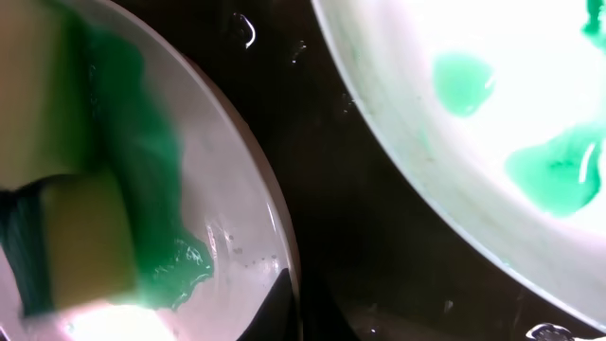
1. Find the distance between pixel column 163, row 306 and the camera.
12.7 centimeters
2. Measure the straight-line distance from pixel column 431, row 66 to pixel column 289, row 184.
5.1 centimeters
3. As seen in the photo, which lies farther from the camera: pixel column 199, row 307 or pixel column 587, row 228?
pixel column 199, row 307
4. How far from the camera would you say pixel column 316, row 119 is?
8.9 centimeters
